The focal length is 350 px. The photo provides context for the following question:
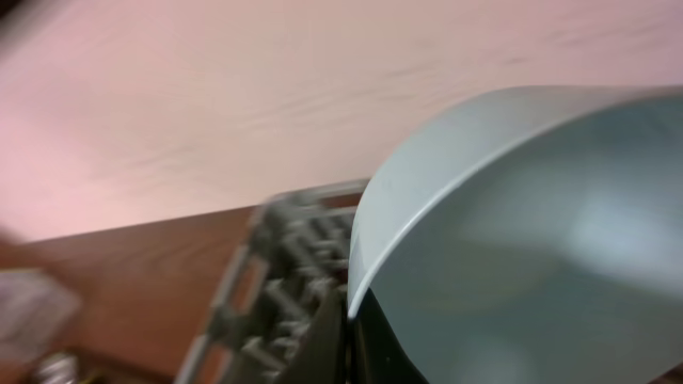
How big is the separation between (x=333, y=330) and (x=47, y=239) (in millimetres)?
1240

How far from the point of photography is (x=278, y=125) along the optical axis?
43.7 cm

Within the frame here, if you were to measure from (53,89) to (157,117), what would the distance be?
16.3cm

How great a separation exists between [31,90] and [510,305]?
66.9 cm

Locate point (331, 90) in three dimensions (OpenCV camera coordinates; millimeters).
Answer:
(-8, -110, 380)

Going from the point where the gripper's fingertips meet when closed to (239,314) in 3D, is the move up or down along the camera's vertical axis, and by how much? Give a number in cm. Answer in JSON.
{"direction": "down", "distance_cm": 8.7}

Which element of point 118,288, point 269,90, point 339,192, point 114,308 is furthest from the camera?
point 118,288

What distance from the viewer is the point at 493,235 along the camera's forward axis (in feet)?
0.454

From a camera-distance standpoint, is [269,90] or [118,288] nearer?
[269,90]

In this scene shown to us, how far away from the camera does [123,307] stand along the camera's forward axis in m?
0.578

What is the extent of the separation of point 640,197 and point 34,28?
606mm

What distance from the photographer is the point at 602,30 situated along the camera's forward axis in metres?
0.278

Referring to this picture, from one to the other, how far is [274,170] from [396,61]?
24.2 cm

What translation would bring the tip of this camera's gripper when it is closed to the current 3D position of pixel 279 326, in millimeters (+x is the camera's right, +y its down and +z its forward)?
(-65, 115, 284)

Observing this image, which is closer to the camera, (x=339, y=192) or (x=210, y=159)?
(x=339, y=192)

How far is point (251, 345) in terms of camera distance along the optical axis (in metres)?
0.346

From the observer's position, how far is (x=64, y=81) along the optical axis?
47.6cm

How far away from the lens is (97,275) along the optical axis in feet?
2.285

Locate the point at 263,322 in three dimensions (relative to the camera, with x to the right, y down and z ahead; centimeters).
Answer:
(-8.0, 14.0, 36.5)

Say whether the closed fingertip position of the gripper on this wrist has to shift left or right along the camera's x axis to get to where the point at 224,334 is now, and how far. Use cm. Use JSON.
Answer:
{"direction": "left", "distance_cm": 10.7}

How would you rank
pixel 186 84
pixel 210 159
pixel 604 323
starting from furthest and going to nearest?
pixel 210 159 > pixel 186 84 > pixel 604 323

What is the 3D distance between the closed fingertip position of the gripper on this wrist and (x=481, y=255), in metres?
0.075

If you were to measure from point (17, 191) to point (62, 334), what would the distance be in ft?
1.248

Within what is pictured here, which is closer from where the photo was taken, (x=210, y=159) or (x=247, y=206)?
(x=210, y=159)

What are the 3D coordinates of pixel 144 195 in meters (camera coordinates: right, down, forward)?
(-0.366, 0.010, 0.650)

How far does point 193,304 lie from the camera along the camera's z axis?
1.634 feet

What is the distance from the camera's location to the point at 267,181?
0.528m
